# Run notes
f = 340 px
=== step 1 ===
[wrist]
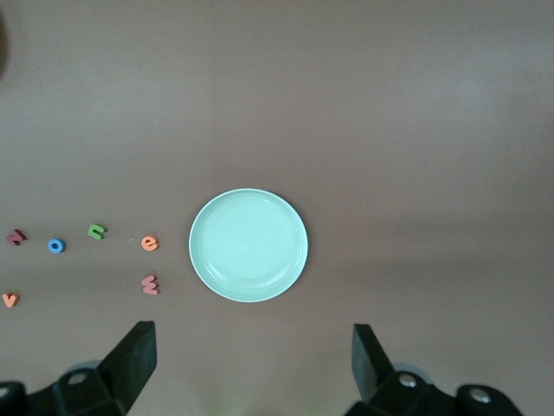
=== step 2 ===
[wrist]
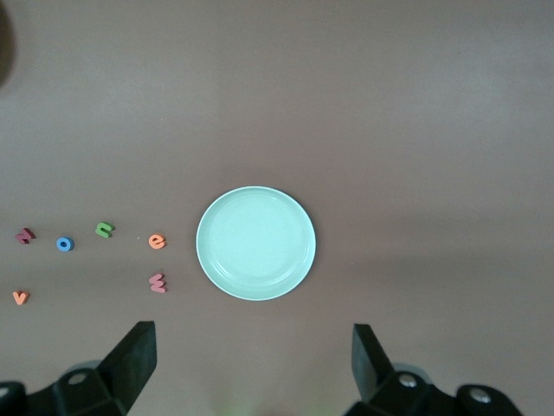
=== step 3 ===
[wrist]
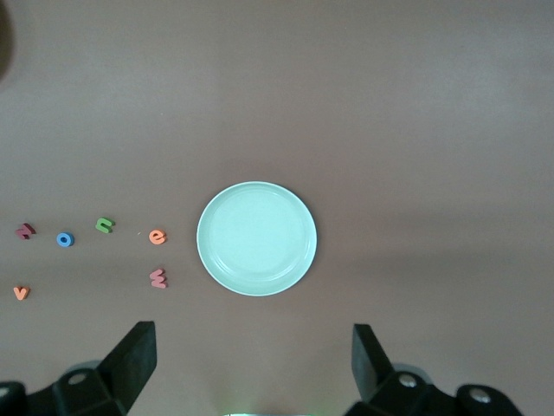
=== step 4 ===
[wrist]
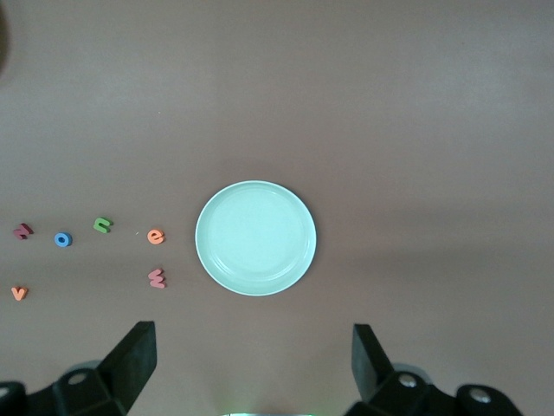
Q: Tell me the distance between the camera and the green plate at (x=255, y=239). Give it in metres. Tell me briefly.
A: It's roughly 0.572 m from the lens.
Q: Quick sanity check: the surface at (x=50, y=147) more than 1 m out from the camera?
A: no
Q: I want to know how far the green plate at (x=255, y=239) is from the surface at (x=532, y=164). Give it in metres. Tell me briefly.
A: About 0.466 m apart.
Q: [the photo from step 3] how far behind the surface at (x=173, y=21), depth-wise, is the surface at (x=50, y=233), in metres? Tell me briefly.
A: About 0.080 m.
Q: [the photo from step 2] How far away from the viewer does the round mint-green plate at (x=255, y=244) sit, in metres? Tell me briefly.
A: It's roughly 0.577 m from the lens.
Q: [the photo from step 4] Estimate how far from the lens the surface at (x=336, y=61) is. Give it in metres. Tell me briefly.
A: I'd say 0.508 m.
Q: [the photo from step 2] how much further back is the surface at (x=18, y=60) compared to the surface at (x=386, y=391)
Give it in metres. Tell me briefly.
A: 0.426 m more distance.
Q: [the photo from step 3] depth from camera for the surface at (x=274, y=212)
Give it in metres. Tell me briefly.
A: I'd say 0.563 m.
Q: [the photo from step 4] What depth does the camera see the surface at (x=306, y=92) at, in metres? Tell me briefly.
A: It's roughly 0.519 m from the lens.
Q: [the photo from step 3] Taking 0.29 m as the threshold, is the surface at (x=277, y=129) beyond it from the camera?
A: yes
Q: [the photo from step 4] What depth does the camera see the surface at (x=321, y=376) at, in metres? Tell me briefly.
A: The depth is 0.636 m.
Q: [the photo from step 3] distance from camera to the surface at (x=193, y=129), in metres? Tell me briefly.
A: The camera is 0.541 m from the surface at (x=193, y=129).
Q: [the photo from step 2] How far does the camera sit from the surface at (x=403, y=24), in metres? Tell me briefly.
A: Estimated at 0.504 m.
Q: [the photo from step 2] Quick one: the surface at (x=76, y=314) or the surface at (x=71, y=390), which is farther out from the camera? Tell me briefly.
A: The surface at (x=76, y=314), by depth.
